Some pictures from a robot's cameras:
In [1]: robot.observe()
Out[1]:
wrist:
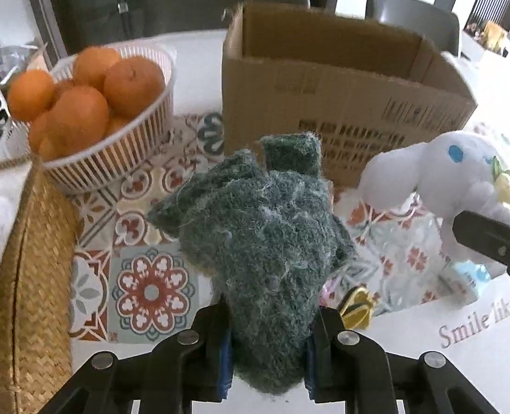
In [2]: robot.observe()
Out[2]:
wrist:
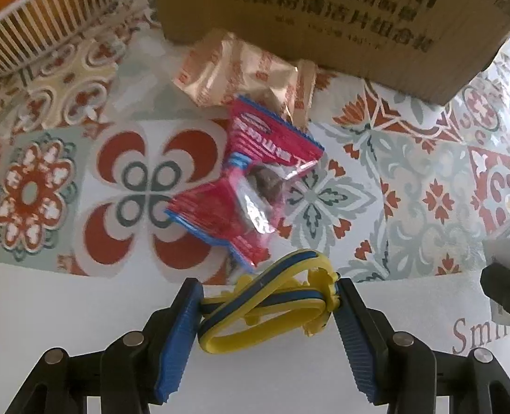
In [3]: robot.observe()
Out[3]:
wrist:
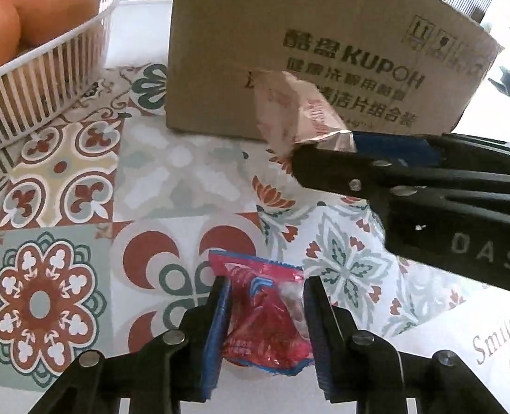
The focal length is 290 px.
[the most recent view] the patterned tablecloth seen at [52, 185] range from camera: 16.2 cm.
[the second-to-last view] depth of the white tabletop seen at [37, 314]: 12.8 cm.
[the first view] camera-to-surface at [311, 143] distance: 11.1 cm.
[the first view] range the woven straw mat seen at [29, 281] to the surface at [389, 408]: 25.2 cm.
